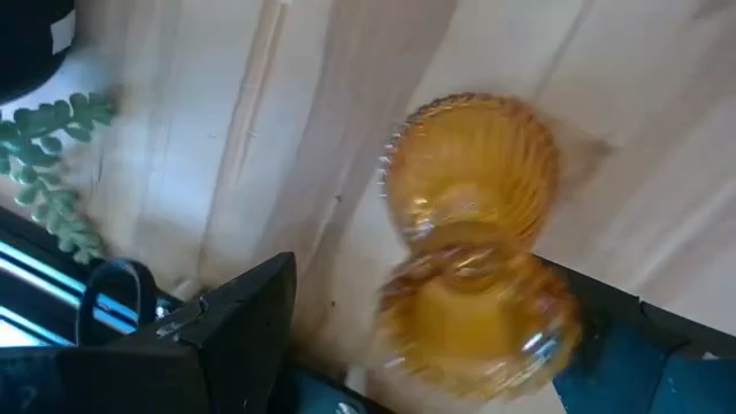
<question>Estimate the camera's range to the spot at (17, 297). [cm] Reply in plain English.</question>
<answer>Roughly 22.5 centimetres from the viewpoint.</answer>
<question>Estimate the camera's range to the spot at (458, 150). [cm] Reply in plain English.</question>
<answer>Roughly 12.6 centimetres from the viewpoint.</answer>
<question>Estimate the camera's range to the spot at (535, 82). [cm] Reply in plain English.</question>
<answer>Roughly 13.7 centimetres from the viewpoint.</answer>
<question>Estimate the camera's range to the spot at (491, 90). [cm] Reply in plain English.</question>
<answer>Roughly 14.1 centimetres from the viewpoint.</answer>
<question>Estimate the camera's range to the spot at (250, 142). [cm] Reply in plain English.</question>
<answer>Roughly 17.1 centimetres from the viewpoint.</answer>
